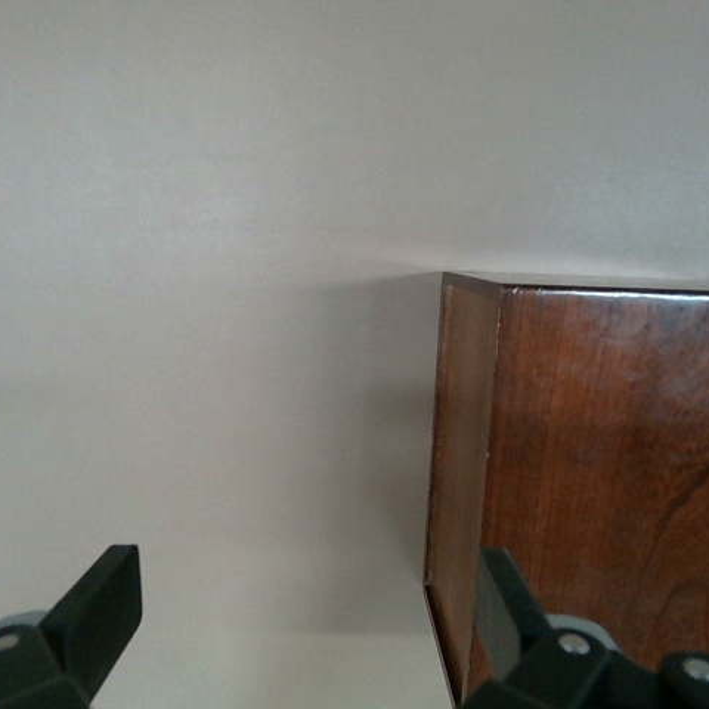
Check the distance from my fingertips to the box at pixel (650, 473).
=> 12.3 inches
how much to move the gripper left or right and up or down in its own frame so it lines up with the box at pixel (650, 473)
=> right by 8.6 inches; down by 1.3 inches
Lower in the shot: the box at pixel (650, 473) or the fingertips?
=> the fingertips
